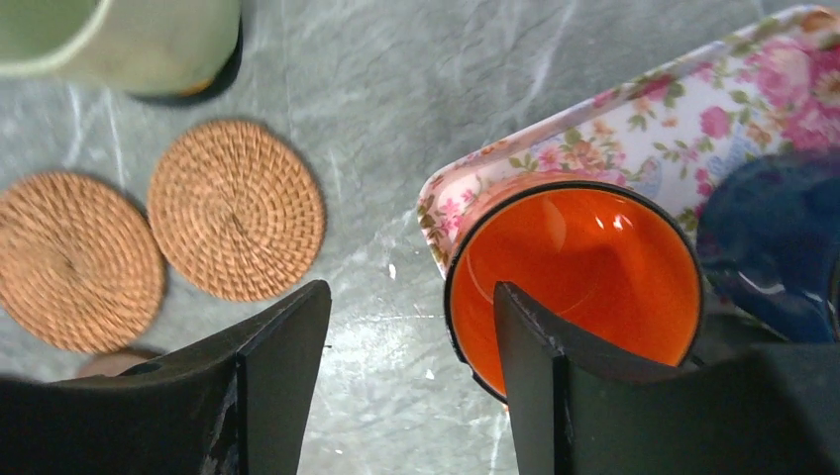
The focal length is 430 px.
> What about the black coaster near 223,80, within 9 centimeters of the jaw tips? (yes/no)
no
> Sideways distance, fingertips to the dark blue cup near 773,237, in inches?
5.7 inches right
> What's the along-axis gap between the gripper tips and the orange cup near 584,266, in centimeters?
about 4.3 centimeters
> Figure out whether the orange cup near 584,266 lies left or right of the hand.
right
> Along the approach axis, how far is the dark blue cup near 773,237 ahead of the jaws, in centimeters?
about 2.7 centimeters
